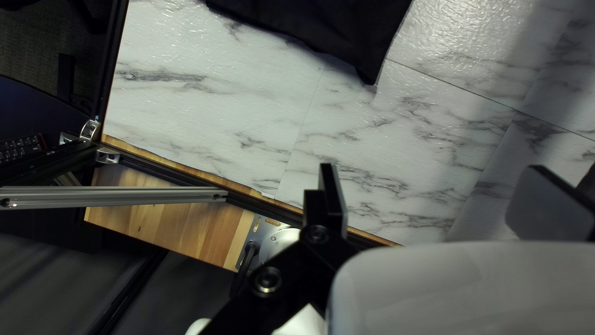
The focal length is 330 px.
Input: Given the spot at (24,45) and the spot at (249,247), return the one farther from the camera.
(A) the spot at (249,247)
(B) the spot at (24,45)
Output: (B)
Input: Please report the distance between the lens and the spot at (236,91).
(A) 88.6 cm
(B) 51.8 cm
(C) 30.3 cm
Output: (B)
Input: distance the spot at (249,247) and the spot at (24,45)
(A) 101.1 cm
(B) 70.3 cm
(C) 145.5 cm
Output: (C)
Input: Which one's further back, the spot at (115,213) or the spot at (515,121)?
(A) the spot at (515,121)
(B) the spot at (115,213)
Output: (B)
Input: I want to know how far the spot at (154,90) is from the camera.
(A) 52.3 cm
(B) 32.7 cm
Output: (A)
Input: I want to know how far the spot at (115,213) is from the spot at (359,121).
(A) 23.0 cm
(B) 93.9 cm
(C) 46.5 cm
(D) 11.4 cm
Output: (C)
Input: What's the range from the camera to the spot at (359,121)?
(A) 29.7 cm
(B) 52.5 cm
(C) 16.9 cm
(D) 9.6 cm
Output: (B)
Input: how far is it the spot at (236,91) to the spot at (515,121)
(A) 136.0 cm
(B) 93.6 cm
(C) 64.4 cm
(D) 44.3 cm
Output: (D)
